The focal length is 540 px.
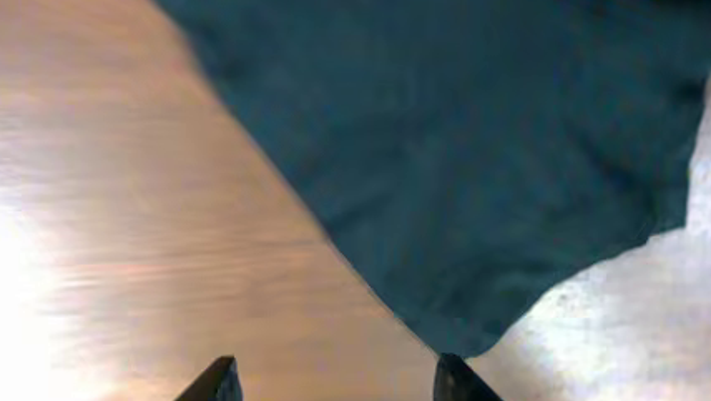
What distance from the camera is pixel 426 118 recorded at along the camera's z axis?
0.608 feet

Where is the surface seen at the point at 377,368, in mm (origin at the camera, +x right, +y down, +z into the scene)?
(10, 73, 237)

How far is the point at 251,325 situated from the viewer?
0.709 ft

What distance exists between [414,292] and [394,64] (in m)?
0.094

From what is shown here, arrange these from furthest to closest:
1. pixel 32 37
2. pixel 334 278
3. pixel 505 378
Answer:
1. pixel 505 378
2. pixel 334 278
3. pixel 32 37

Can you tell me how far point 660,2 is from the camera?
0.175 meters

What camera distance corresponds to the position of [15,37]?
15.4cm

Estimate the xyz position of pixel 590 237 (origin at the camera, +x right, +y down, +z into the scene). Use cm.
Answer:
(9.5, 1.5, 22.0)

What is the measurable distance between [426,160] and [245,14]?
0.079 m

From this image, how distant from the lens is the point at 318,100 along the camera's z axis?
0.176 m

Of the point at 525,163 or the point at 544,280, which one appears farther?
the point at 544,280

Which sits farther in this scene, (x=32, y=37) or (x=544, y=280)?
(x=544, y=280)

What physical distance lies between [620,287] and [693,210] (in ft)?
0.141

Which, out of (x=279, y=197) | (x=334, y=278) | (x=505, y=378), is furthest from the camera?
(x=505, y=378)

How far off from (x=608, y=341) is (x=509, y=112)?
0.427 ft

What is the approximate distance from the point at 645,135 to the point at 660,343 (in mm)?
112

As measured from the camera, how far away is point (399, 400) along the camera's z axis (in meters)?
0.249

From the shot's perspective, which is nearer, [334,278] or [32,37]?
[32,37]

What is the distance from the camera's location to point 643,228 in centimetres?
22.2

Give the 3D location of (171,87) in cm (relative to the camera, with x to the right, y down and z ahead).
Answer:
(-5.8, -3.6, 16.8)

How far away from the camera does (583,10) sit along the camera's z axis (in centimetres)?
17.3

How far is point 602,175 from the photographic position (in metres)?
0.207

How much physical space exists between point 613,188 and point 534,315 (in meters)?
0.064
